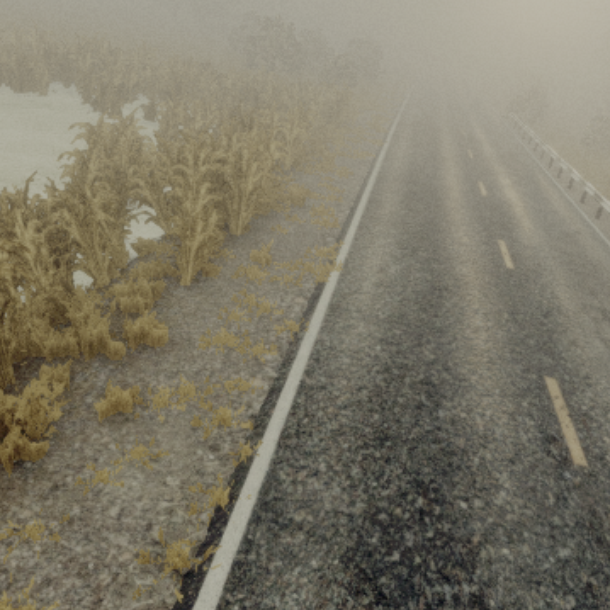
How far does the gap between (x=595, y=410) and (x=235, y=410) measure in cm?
492

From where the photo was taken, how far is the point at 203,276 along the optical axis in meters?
9.67

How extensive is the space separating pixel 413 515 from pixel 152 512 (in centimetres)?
248

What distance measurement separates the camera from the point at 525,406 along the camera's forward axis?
7352mm

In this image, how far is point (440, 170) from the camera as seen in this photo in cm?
1860

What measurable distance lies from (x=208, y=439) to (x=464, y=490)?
2.84 meters

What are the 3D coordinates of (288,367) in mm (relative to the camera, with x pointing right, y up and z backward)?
(-185, -786, -7627)

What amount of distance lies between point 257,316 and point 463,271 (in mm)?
4685

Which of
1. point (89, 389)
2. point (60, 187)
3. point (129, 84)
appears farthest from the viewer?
point (129, 84)

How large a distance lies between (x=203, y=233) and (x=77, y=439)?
12.1ft

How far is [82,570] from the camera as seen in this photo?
5.13 metres

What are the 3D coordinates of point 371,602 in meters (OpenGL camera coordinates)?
(0.59, -2.39, -4.90)

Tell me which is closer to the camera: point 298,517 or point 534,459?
point 298,517

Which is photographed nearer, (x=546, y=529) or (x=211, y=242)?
(x=546, y=529)

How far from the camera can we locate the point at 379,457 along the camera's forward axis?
629 cm

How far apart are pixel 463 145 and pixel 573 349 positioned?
17.3 meters

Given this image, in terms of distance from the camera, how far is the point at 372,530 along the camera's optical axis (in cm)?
548

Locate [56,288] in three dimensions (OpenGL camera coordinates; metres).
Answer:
(-3.35, 0.31, -8.03)

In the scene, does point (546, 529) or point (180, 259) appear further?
point (180, 259)

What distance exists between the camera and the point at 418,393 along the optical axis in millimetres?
7341

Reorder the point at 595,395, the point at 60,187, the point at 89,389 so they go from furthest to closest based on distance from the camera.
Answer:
the point at 60,187, the point at 595,395, the point at 89,389
